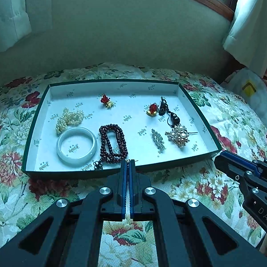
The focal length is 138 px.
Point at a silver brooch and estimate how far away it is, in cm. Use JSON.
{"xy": [158, 139], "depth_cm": 23.7}
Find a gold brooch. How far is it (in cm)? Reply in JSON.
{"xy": [179, 135], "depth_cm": 23.8}
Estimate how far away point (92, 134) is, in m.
0.22
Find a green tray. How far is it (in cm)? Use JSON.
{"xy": [180, 160], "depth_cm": 18.9}
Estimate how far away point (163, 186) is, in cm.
19.2
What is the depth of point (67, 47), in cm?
39.1
